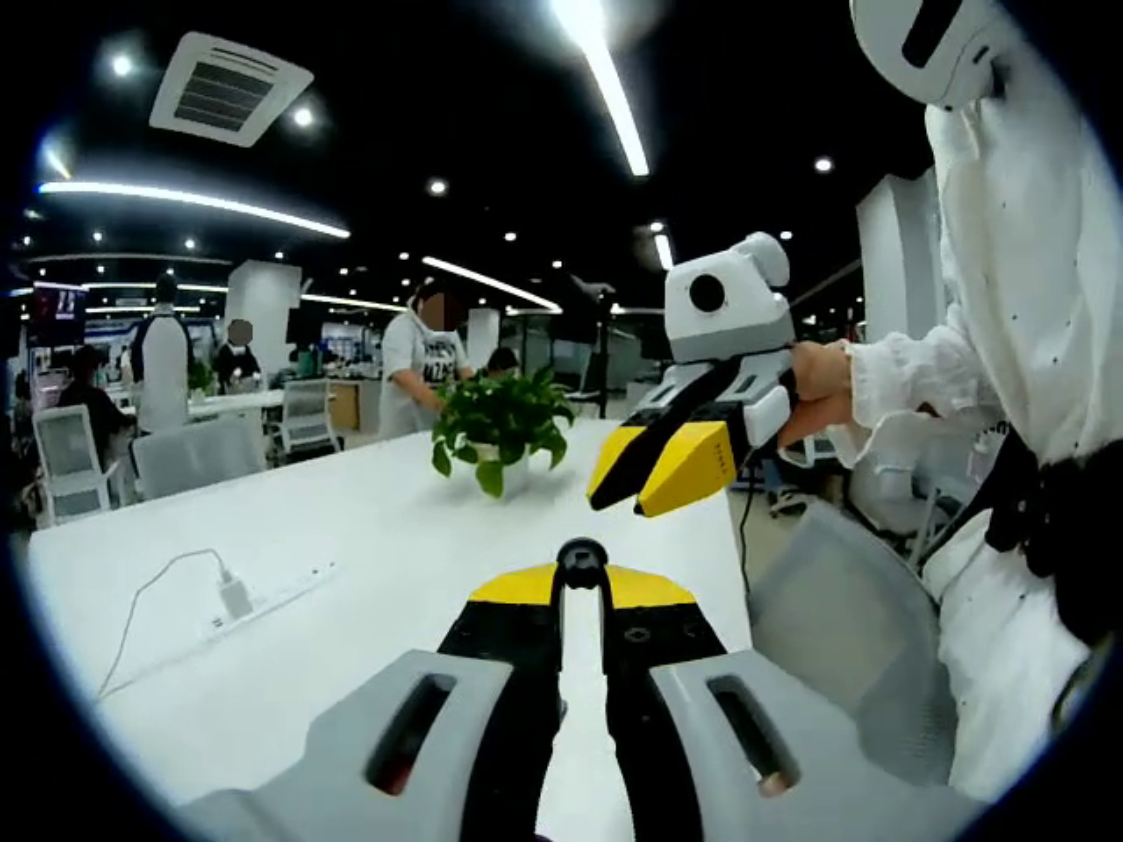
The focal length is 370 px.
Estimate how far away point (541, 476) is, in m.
1.014
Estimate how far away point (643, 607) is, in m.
0.085
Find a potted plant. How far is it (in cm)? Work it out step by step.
Pixel: (497, 420)
Edge pixels: (434, 440), (560, 430)
Size in the image = sqrt((560 - 434)^2 + (440 - 430)^2) = 126 px
Real size: about 29.1 cm
Distance from the camera = focal length * real size / size in the image = 370 * 29.1 / 126 = 85.5 cm
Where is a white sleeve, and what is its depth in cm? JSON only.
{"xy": [399, 332], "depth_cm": 147.9}
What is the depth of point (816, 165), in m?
2.043
